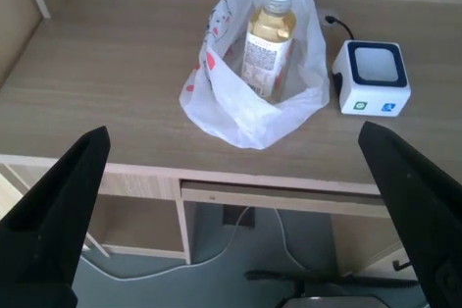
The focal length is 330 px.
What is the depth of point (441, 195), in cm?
9.1
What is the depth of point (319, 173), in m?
0.452
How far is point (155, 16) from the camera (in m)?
0.654
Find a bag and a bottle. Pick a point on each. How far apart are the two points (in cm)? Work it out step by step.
Bag: at (232, 114), depth ~ 43.5 cm
Bottle: at (274, 20), depth ~ 41.6 cm
Gap across the image ~ 12.9 cm
Depth gap = 43.5 - 41.6 = 1.9 cm
Distance = sqrt(gap across the image**2 + depth gap**2) = sqrt(12.9**2 + 1.9**2) = 13.0 cm
